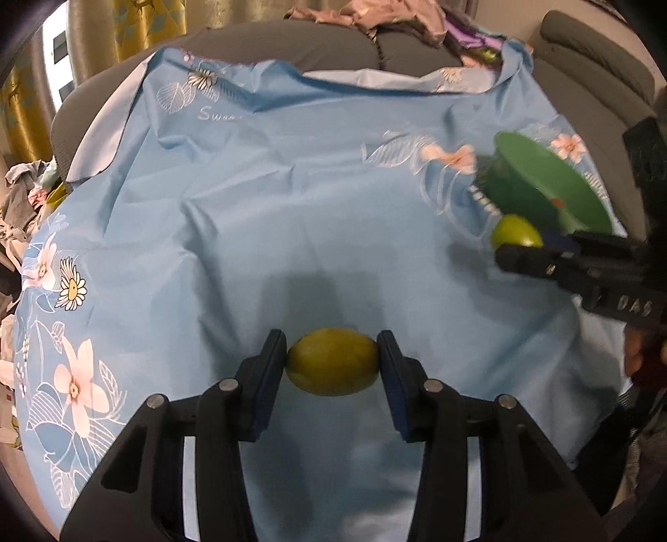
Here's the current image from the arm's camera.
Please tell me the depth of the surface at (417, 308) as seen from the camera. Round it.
It's about 7 inches away.

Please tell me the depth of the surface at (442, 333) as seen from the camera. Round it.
It's about 7 inches away.

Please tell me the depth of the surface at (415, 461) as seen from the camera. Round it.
It's about 5 inches away.

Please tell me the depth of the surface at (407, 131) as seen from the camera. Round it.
It's about 14 inches away.

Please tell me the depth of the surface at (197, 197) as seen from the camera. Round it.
It's about 8 inches away.

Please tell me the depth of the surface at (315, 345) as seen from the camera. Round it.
It's about 4 inches away.

